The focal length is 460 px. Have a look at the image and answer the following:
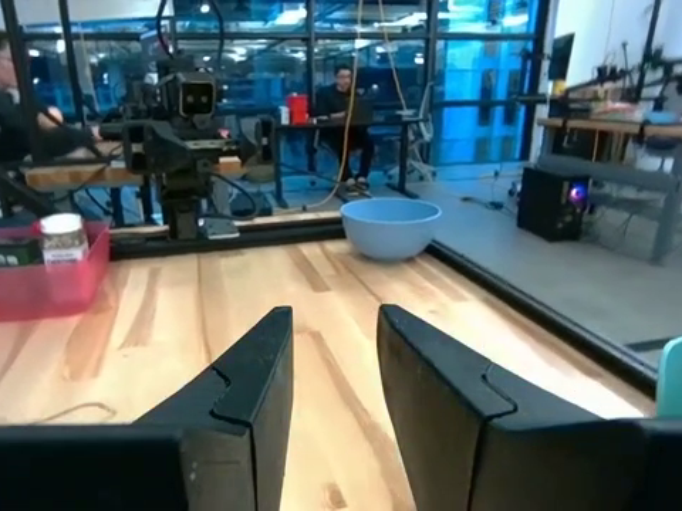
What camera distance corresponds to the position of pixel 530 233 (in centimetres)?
364.7

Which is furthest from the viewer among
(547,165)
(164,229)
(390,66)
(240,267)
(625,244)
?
(390,66)

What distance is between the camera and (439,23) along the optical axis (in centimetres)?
479.5

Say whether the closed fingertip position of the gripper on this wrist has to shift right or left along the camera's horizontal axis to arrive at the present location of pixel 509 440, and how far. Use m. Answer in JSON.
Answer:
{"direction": "right", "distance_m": 0.020}

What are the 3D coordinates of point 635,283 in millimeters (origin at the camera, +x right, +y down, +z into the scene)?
(1683, 159, 2804)

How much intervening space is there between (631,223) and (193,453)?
12.785 ft

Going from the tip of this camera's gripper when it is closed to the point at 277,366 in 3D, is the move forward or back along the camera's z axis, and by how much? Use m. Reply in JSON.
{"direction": "back", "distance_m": 0.034}

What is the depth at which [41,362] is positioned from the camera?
426mm

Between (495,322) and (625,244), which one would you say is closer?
(495,322)

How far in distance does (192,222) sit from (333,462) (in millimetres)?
501

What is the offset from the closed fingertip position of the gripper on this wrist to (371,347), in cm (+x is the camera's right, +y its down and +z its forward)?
(2.9, 7.3, 36.1)

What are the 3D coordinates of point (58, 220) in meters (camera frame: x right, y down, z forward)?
(-0.337, -0.042, 0.524)

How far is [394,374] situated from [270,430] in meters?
0.041

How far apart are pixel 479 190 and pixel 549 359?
4464 mm

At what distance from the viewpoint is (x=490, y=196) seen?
4.510 metres

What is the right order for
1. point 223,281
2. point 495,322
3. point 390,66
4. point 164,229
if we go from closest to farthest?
point 495,322, point 223,281, point 164,229, point 390,66

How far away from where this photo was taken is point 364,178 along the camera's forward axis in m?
4.796

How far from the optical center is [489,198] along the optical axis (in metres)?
4.469

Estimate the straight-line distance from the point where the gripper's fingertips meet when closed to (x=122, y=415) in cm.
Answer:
32.6

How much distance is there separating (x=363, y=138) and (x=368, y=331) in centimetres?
432.9

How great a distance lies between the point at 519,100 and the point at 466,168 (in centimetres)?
91.5

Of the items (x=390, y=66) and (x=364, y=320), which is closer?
(x=364, y=320)

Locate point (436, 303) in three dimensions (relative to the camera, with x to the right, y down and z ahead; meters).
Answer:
(0.113, 0.057, 0.566)

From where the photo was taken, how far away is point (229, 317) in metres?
0.525

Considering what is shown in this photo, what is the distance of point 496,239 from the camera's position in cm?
357.0

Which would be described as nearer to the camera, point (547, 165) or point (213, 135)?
point (213, 135)

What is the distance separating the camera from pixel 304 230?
31.52 inches
